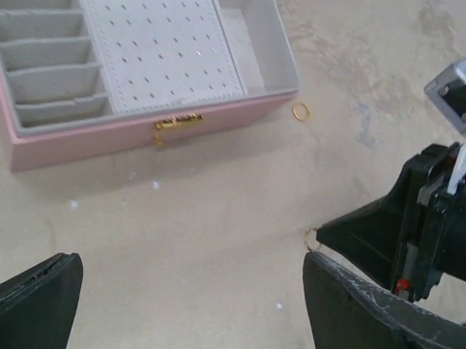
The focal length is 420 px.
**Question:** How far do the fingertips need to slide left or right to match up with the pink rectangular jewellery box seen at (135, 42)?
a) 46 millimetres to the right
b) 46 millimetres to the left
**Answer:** b

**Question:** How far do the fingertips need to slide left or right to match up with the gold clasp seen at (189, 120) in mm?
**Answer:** 9 millimetres to the left

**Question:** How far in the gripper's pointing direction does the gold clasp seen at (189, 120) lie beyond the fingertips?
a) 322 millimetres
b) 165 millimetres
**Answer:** b

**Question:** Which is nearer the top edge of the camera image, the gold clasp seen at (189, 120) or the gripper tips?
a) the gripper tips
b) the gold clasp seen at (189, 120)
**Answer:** b

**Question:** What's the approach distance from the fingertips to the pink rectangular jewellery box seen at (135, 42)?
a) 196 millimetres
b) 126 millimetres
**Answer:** a

